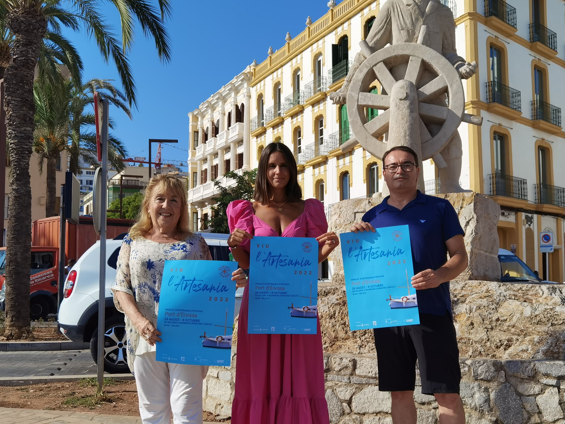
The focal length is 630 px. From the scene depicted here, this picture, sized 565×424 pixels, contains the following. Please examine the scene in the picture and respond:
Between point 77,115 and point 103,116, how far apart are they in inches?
980

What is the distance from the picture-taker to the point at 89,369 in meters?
9.02

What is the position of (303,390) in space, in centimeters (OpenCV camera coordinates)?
(11, 99, 344)

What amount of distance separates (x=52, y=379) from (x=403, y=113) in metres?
5.18

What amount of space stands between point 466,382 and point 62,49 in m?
17.6

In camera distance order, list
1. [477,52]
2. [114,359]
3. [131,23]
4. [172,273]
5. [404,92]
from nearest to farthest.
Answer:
[172,273] < [404,92] < [114,359] < [131,23] < [477,52]

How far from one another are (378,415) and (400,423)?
1.42 m

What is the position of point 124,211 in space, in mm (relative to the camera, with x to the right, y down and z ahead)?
(-18761, 15, 76393)

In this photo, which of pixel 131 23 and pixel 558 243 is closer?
pixel 131 23

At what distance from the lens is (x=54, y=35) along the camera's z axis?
18.6 meters

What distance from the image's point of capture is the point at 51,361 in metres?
10.0

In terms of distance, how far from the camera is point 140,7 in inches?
520

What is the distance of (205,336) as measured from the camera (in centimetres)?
327

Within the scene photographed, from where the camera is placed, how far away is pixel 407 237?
3261mm

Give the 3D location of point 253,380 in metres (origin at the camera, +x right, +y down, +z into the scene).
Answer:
(-0.16, 0.93, 3.46)

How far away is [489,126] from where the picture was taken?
24987 mm

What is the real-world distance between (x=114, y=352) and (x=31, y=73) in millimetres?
7239

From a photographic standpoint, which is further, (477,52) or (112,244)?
(477,52)

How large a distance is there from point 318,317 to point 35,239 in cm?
1897

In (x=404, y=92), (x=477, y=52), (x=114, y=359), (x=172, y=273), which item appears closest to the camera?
(x=172, y=273)

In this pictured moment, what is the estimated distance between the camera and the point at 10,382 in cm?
758

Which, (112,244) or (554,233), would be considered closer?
(112,244)

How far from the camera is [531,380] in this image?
4.33 m
